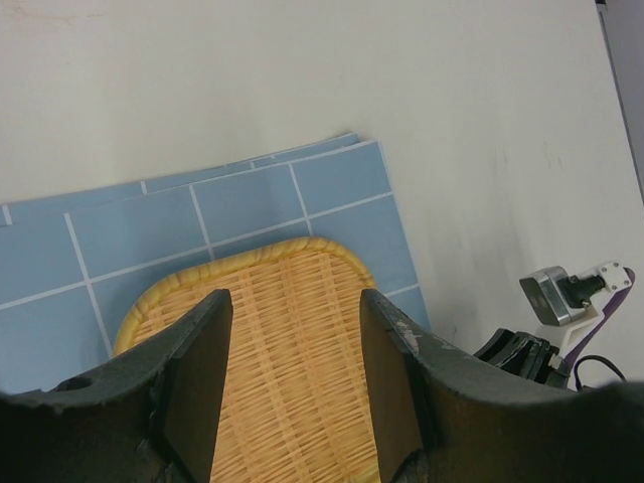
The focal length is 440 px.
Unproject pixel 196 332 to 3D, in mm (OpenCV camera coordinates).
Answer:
(-29, 21, 100)

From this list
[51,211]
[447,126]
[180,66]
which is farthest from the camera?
[447,126]

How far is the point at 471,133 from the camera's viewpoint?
1.473 ft

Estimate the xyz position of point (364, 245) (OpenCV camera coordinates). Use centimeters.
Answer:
(3.5, 0.3, 36.7)

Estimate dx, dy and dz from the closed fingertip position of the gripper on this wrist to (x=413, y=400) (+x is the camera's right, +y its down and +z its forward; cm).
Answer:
(2.6, 1.0, -6.9)

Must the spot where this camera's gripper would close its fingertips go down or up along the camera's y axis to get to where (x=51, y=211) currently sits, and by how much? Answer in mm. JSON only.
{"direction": "up", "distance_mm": 38}

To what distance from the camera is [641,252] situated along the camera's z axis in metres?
0.571

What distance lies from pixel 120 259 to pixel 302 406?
0.551ft

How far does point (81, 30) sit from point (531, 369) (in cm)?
38.8

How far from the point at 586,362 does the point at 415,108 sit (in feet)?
1.121

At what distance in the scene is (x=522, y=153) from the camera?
484 mm

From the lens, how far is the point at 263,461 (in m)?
0.302

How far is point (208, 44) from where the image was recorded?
329 millimetres

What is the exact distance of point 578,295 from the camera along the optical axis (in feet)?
1.054

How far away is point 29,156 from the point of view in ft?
0.868

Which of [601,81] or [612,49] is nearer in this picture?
[601,81]

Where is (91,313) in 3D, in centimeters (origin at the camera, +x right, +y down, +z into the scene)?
(-14.8, 4.6, 27.1)

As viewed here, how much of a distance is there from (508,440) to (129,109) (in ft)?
1.029

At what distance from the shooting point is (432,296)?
1.321 feet

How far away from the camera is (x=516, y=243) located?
0.463 m

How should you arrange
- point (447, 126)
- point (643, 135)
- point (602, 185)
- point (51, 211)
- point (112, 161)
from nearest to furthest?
point (51, 211), point (112, 161), point (447, 126), point (602, 185), point (643, 135)

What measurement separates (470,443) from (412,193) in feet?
1.187

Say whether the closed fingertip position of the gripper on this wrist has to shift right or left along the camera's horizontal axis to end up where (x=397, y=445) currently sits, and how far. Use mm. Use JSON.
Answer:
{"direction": "right", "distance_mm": 26}

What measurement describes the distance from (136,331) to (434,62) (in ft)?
1.207

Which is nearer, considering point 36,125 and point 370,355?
point 370,355

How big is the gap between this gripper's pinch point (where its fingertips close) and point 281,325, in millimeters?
177

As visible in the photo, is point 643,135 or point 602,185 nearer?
point 602,185
